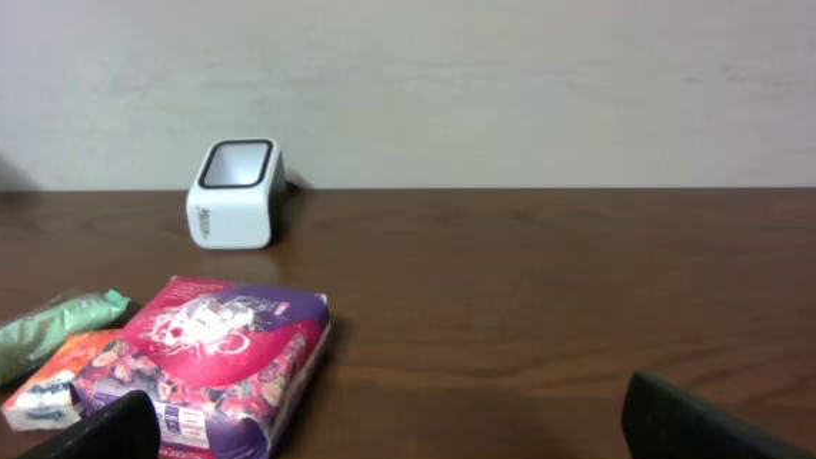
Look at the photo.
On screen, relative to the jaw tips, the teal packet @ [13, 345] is higher.
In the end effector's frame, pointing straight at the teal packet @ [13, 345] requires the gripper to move down.
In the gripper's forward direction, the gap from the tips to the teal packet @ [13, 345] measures 19.8cm.
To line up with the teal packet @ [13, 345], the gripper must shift left.
